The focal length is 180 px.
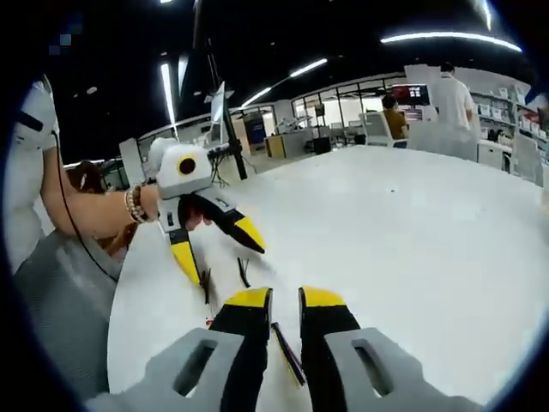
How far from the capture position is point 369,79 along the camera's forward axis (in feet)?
13.13

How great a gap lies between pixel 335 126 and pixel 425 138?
499.2cm

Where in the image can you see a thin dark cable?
(287, 352)

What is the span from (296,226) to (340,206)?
0.10m

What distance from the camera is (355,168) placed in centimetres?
56.3

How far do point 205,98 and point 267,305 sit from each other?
6034mm

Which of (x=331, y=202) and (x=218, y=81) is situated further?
(x=218, y=81)

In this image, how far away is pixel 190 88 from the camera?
357.3cm

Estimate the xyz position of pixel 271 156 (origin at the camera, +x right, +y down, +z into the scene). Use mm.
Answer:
(-283, -1556, 5247)

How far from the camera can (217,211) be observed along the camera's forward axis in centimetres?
22.2

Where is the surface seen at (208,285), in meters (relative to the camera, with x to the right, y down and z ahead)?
(-0.098, 0.103, 0.215)

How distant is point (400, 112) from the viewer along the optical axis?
1.70 meters

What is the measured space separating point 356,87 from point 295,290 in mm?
6114

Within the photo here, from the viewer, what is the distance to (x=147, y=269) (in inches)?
10.35

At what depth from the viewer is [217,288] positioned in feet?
0.68

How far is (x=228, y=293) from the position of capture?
19.8 cm

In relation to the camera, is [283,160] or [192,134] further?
[192,134]

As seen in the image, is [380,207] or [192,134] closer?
[380,207]
